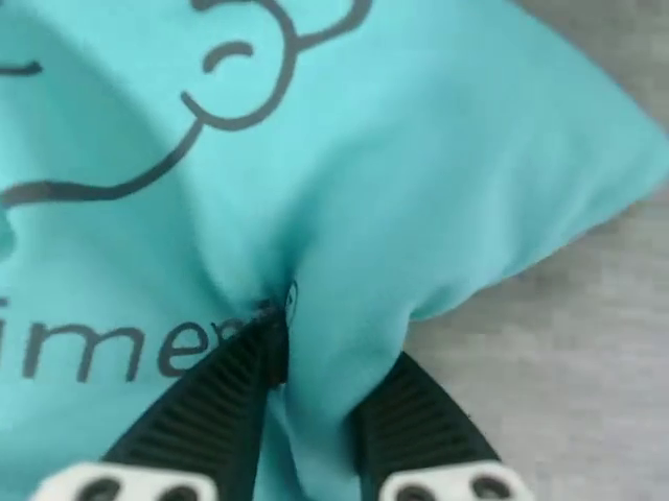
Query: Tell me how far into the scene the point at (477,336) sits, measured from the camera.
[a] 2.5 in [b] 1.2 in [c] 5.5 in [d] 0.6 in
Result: c
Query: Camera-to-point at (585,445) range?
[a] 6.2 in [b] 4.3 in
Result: a
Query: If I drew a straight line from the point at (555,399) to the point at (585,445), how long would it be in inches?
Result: 0.9 in
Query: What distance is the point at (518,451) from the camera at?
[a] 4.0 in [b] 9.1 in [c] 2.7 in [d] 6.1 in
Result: d
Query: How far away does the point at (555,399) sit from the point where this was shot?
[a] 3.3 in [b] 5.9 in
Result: b
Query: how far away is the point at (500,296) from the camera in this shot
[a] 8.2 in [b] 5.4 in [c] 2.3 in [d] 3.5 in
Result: b
